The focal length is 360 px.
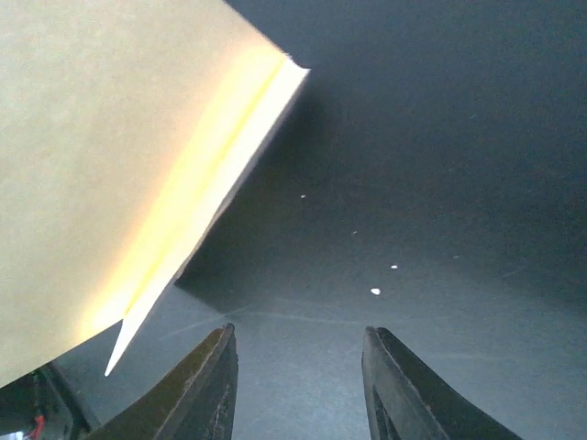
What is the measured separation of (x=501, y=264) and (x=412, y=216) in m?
0.048

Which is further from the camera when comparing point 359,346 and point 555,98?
point 359,346

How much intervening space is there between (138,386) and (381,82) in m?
0.318

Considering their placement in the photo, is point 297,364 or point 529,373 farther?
point 297,364

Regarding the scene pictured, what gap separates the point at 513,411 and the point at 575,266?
0.067 metres

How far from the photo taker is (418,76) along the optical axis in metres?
0.203

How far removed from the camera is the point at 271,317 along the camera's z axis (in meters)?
0.241

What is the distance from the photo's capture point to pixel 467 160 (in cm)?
18.0

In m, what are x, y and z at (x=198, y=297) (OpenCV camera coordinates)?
(-0.074, 0.062, 0.290)

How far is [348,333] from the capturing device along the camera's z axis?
8.06 inches

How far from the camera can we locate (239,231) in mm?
272

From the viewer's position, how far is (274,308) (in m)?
0.240

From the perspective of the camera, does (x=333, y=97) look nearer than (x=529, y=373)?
No

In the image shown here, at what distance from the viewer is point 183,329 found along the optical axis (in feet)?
0.964

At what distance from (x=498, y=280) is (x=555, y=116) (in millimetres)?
78

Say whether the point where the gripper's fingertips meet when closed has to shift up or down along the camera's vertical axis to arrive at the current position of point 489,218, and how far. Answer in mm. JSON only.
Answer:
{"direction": "up", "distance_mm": 34}

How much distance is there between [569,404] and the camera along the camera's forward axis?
0.142 m

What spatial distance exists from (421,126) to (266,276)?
137 millimetres

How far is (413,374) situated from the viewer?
6.8 cm

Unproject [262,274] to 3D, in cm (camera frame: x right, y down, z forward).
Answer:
(-1.9, 3.7, 25.1)

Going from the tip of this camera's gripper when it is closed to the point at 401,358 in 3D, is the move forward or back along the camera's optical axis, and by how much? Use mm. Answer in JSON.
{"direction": "back", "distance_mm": 21}

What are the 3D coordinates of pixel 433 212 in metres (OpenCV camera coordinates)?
(0.075, -0.005, 0.186)

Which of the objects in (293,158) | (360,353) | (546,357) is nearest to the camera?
(546,357)

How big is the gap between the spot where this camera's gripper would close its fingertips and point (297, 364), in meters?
0.138

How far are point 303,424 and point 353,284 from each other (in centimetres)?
9.0

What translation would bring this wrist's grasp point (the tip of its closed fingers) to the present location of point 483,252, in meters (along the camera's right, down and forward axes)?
(0.089, -0.018, 0.073)

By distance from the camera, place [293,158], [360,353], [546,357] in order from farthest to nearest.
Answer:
[293,158] → [360,353] → [546,357]
